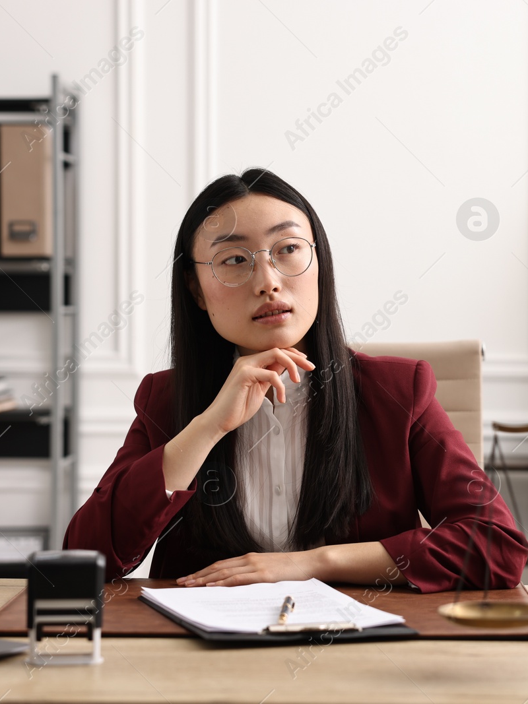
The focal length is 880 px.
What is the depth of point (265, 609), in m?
1.044
